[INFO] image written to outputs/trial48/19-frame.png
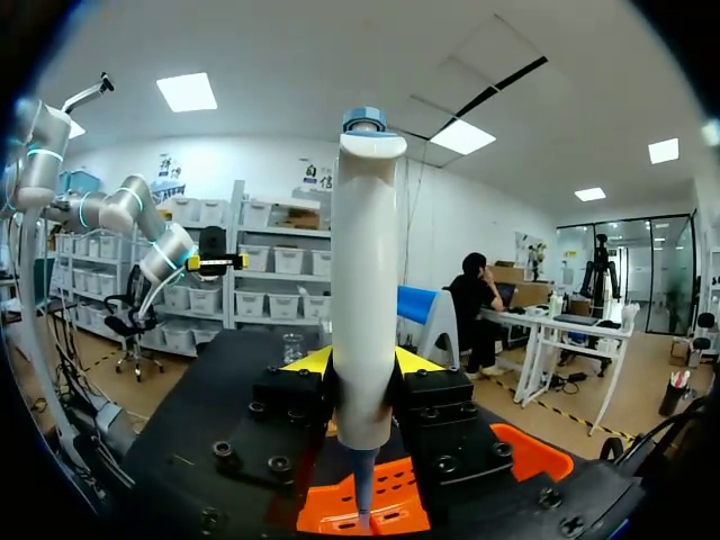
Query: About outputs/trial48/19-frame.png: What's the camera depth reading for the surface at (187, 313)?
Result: 1.72 meters.
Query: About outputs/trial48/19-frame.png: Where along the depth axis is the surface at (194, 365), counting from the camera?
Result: That's 0.50 meters.
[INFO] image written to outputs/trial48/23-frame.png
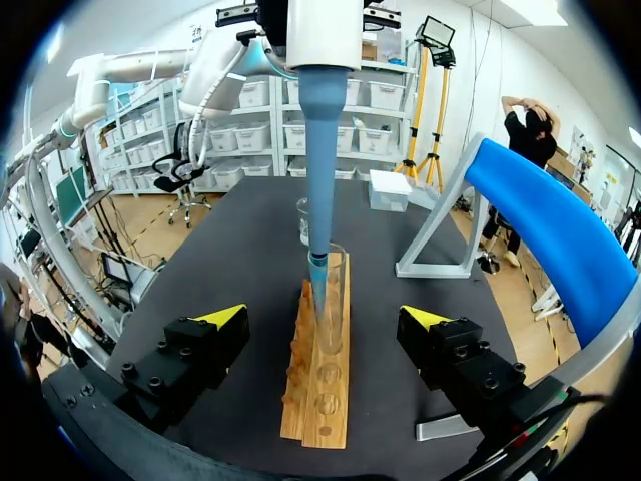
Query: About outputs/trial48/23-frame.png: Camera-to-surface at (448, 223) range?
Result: 0.51 meters or so.
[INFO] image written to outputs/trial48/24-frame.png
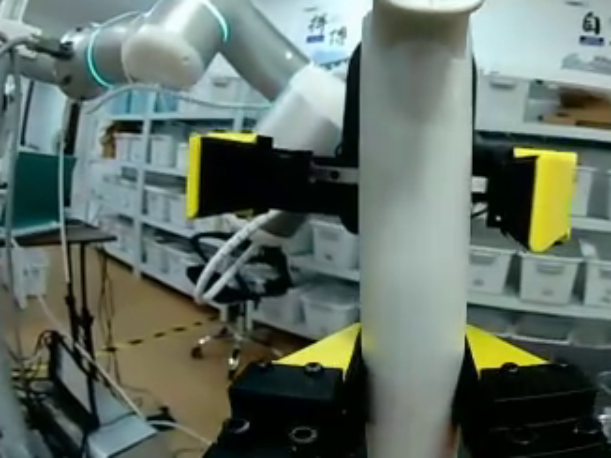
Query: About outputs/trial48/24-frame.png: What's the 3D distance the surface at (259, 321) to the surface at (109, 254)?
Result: Around 2.16 meters, point to point.
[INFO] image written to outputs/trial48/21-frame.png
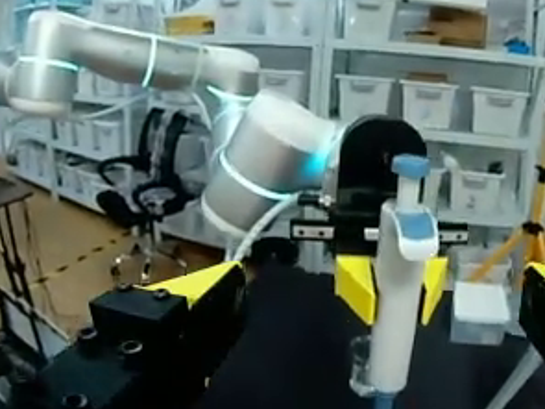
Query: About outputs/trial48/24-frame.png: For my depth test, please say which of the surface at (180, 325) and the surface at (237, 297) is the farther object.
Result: The more distant is the surface at (180, 325).
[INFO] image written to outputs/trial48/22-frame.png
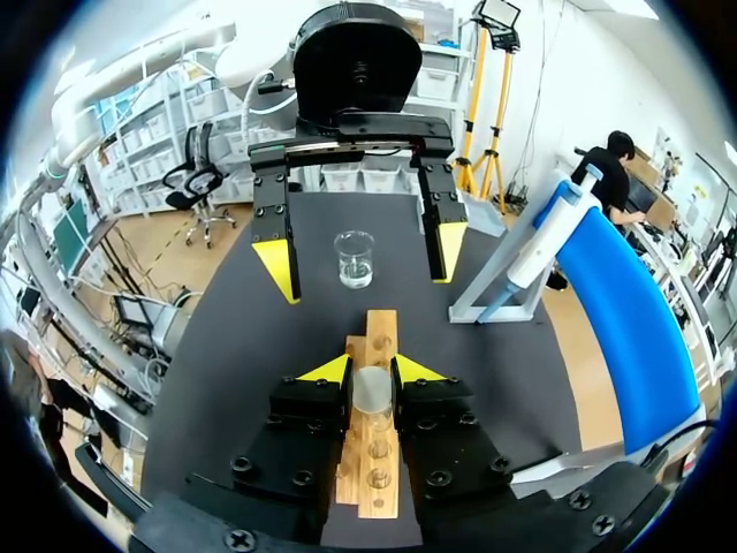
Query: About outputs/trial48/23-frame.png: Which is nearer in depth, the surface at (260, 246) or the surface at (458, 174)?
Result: It's the surface at (458, 174).
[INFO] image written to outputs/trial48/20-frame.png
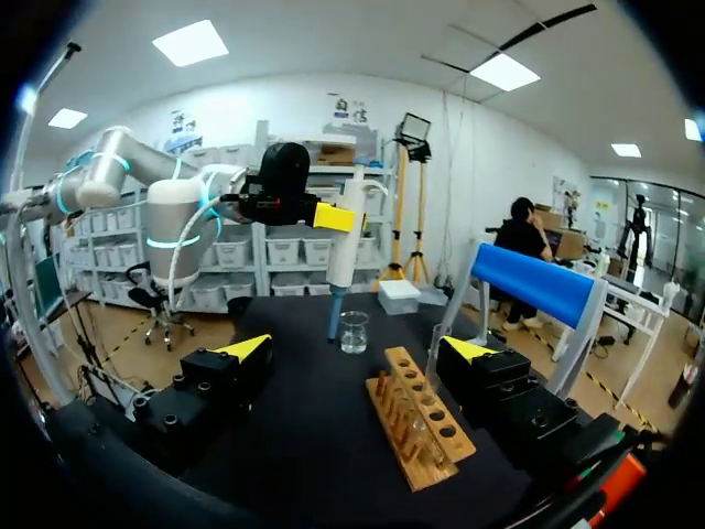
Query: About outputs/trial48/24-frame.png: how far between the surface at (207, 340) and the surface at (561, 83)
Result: About 2.30 meters, straight-line.
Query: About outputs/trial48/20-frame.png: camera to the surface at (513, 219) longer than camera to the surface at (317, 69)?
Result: No.
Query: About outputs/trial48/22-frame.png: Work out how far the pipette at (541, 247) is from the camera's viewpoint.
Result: Estimated at 0.19 meters.
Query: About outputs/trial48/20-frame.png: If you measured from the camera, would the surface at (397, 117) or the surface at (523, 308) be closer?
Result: The surface at (523, 308), I think.
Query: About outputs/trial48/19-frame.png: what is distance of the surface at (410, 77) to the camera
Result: 1.51 meters from the camera.
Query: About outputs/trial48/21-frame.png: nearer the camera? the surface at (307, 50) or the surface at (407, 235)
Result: That's the surface at (407, 235).
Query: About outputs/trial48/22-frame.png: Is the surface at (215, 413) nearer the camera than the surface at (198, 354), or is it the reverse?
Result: Pretty sure it's the surface at (215, 413).
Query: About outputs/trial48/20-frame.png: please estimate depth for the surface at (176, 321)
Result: Roughly 1.75 meters from the viewpoint.
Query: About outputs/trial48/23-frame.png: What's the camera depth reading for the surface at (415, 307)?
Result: 0.31 meters.
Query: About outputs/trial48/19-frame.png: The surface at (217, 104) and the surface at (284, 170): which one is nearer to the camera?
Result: The surface at (217, 104) is the nearer one.
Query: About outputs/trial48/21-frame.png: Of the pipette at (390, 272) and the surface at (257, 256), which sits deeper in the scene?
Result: The surface at (257, 256) is deeper.
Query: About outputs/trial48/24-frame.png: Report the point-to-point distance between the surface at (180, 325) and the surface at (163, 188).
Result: Straight line: 1.36 meters.
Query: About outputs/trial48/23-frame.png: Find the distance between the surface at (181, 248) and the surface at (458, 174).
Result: Somewhere around 0.56 meters.
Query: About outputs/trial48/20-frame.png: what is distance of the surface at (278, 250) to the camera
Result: 1.88 meters, roughly.
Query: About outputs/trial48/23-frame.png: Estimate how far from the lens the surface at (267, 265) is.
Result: Approximately 0.39 meters.
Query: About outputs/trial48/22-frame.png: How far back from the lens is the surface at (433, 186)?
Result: Roughly 0.15 meters from the viewpoint.
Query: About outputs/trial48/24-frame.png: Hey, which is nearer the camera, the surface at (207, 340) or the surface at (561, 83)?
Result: It looks like the surface at (561, 83) is nearer.
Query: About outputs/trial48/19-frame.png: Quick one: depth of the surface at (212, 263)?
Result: 0.44 meters from the camera.
